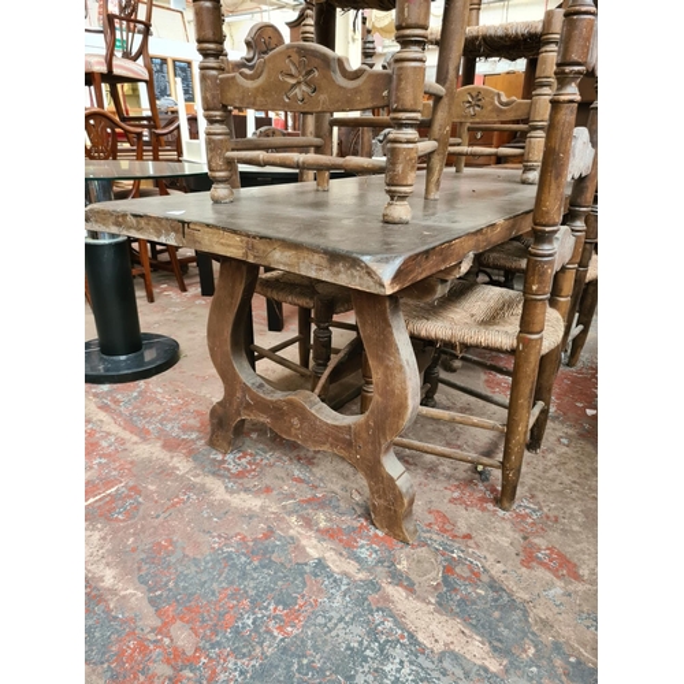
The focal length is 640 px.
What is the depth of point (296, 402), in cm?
193.2
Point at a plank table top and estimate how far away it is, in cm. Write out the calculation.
Pixel: (337, 226)
Endpoints: (86, 226), (530, 222)
Apparent size = √((530 − 86)² + (226 − 222)²) = 444 px
Actual size ≈ 117.0 cm
Depth = focal length × actual size / apparent size = 640 × 117.0 / 444 = 168.6 cm
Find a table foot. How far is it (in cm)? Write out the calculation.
Pixel: (316, 413)
Endpoints: (212, 307), (412, 484)
Apparent size = √((412 − 212)² + (484 − 307)²) = 267 px
Actual size ≈ 77.1 cm
Depth = focal length × actual size / apparent size = 640 × 77.1 / 267 = 184.8 cm
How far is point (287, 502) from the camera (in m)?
1.976
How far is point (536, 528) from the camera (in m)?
1.902
